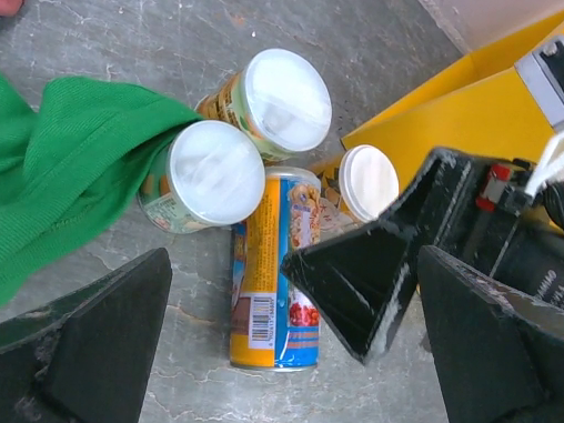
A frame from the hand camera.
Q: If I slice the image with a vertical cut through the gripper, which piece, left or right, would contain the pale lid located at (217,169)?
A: left
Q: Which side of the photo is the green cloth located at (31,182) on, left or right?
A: left
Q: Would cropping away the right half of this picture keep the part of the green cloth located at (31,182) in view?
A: yes
